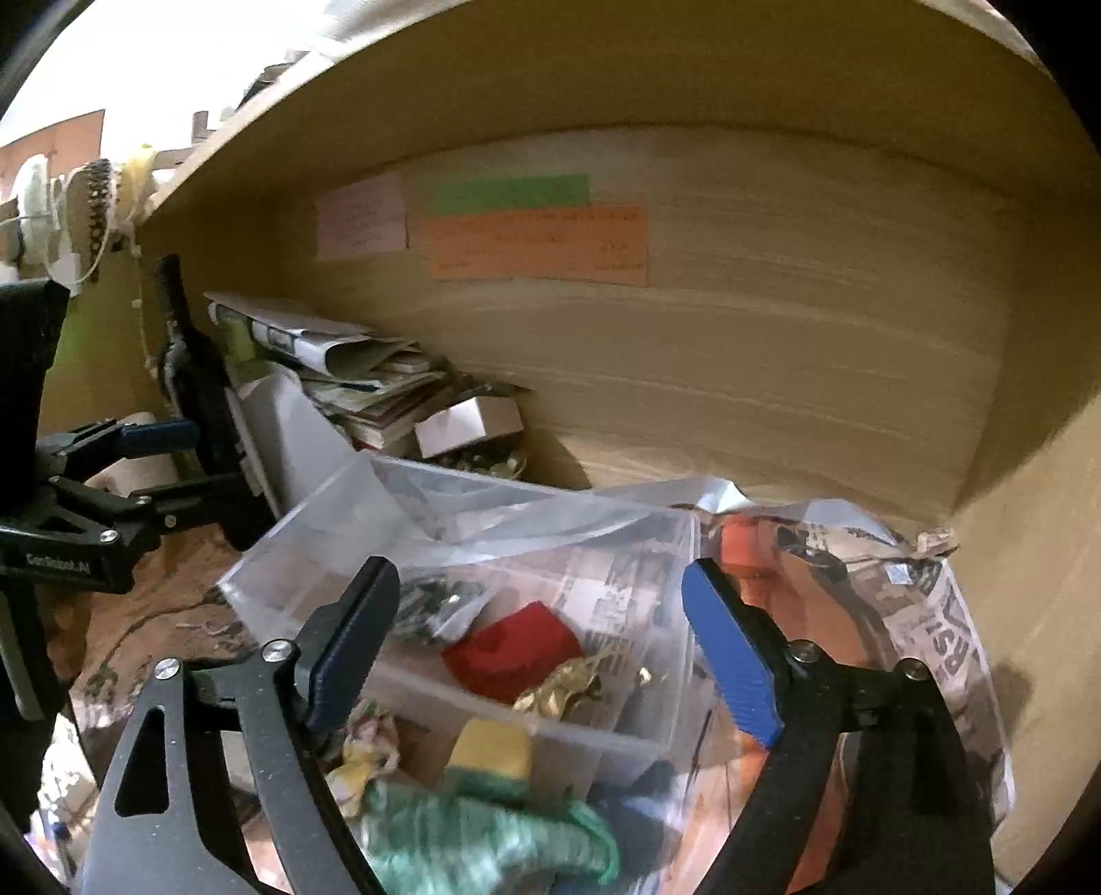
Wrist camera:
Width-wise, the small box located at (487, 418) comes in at 35 mm.
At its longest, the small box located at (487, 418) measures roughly 95 mm.
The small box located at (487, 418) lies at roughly 350 mm from the camera.
